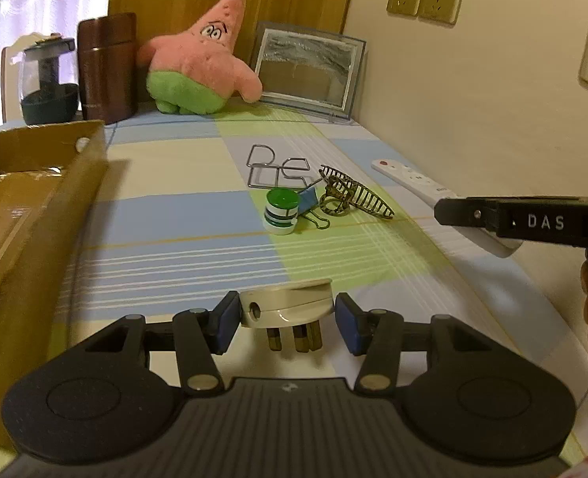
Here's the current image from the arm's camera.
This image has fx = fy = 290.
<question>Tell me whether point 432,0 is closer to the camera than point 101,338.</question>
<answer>Nope</answer>
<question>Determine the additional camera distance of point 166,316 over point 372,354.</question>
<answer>110 millimeters</answer>
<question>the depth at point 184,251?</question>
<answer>233 millimeters</answer>
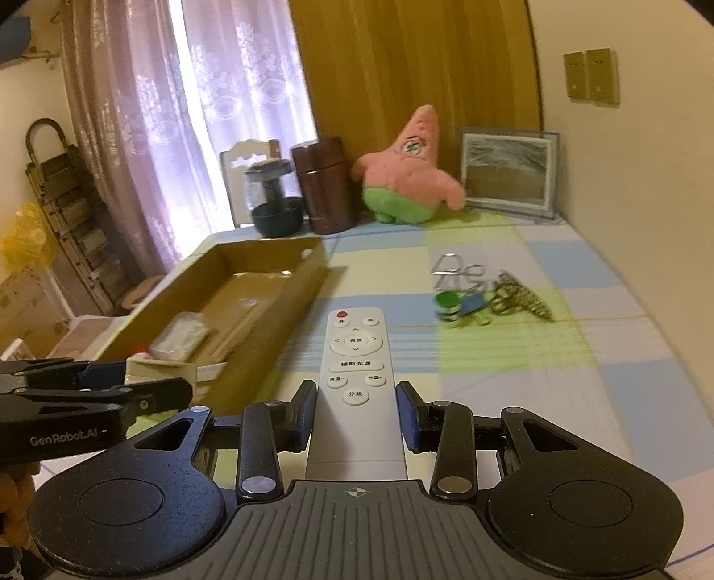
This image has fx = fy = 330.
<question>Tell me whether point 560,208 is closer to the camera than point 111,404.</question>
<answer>Nope</answer>
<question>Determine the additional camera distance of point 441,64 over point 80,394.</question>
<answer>419 millimeters</answer>
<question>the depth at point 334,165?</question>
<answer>618 millimeters</answer>
